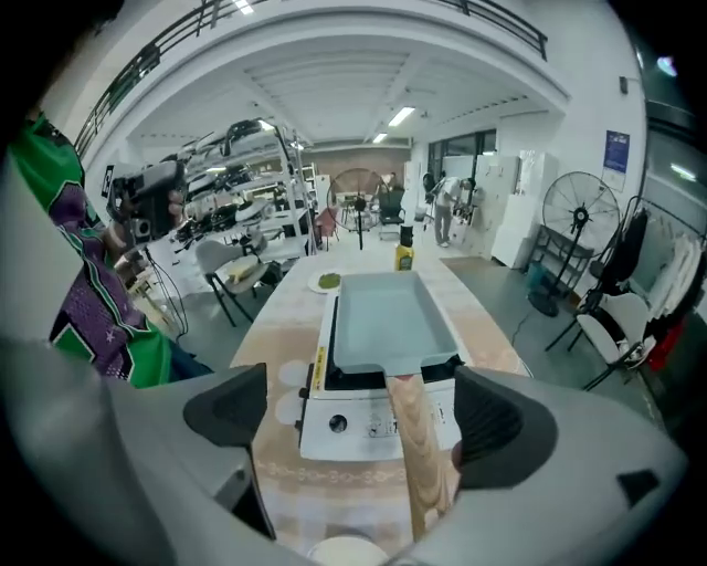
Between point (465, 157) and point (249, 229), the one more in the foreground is point (249, 229).
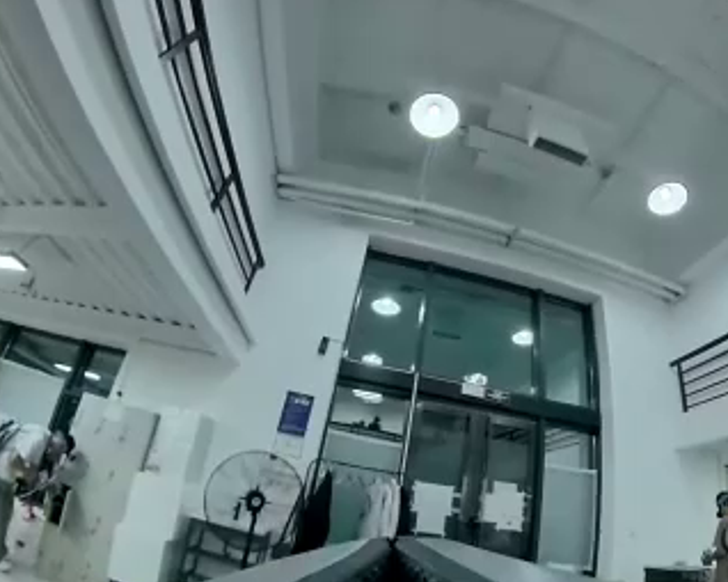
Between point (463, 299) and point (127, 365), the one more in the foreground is point (127, 365).
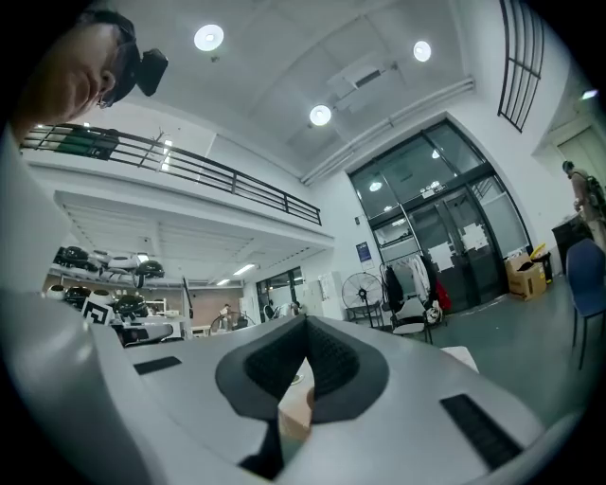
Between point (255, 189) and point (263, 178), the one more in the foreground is point (255, 189).
